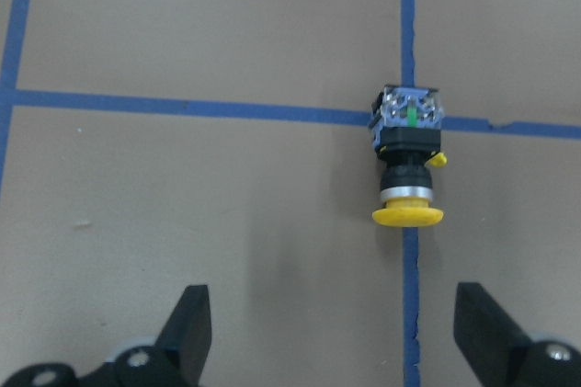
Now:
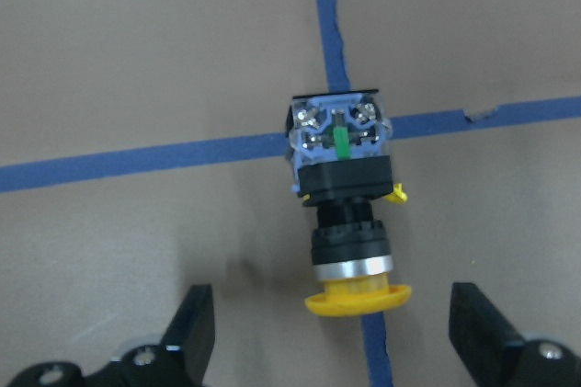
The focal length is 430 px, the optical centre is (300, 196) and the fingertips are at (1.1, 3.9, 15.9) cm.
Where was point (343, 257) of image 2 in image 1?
[404, 184]
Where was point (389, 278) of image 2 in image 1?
[429, 204]
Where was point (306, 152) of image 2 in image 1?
[389, 118]
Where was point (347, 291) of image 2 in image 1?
[403, 205]
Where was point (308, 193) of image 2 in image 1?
[385, 145]
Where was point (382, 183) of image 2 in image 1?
[434, 145]
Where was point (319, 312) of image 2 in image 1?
[381, 219]
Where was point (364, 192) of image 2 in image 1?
[422, 148]
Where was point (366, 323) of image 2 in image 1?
[406, 243]
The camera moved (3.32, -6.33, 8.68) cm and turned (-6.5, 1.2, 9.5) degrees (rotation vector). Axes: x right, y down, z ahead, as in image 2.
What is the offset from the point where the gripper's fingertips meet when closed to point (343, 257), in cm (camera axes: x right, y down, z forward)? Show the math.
Match in image 1: (404, 184)
Lens distortion: small
Without the rotation = (404, 184) rotated by (6.5, -1.2, -9.5) degrees = (388, 119)
Disparity in y = 119 − 257 = -138 px
Pixels from centre = 119 − 196 = -77 px
Depth = (focal length × move down − pixels from centre × move ahead) ÷ disparity = (430 × (-6.33) − (-77) × 8.68) ÷ (-138) = (-2721.9 − (-668.36)) ÷ (-138) = -2053.54 ÷ (-138) = 14.9 cm
Right of the camera = (x − centre x) × depth ÷ focal length = (343 − 300) × 14.9 ÷ 430 = 1.5 cm
Down from the camera = (y − centre y) × depth ÷ focal length = (257 − 196) × 14.9 ÷ 430 = 2.1 cm
From the fingertips = (right, down, depth) − fingertips = (1.5, 2.1, 14.9) − (1.1, 3.9, 15.9) = (0.4, -1.8, -1.0) cm
Would the fingertips close on that exact spot? no
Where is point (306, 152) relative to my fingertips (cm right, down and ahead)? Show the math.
Match in image 1: (389, 118)
Lens distortion: small
Without the rotation = (389, 118) rotated by (6.5, -1.2, -9.5) degrees = (364, 54)
Disparity in y = 54 − 152 = -98 px
Pixels from centre = 54 − 196 = -142 px
Depth = (focal length × move down − pixels from centre × move ahead) ÷ disparity = (430 × (-6.33) − (-142) × 8.68) ÷ (-98) = (-2721.9 − (-1232.56)) ÷ (-98) = -1489.34 ÷ (-98) = 15.2 cm
Right of the camera = (x − centre x) × depth ÷ focal length = (306 − 300) × 15.2 ÷ 430 = 0.2 cm
Down from the camera = (y − centre y) × depth ÷ focal length = (152 − 196) × 15.2 ÷ 430 = -1.6 cm
From the fingertips = (right, down, depth) − fingertips = (0.2, -1.6, 15.2) − (1.1, 3.9, 15.9) = (-0.9, -5.5, -0.7) cm
Would the fingertips close on that exact spot? no
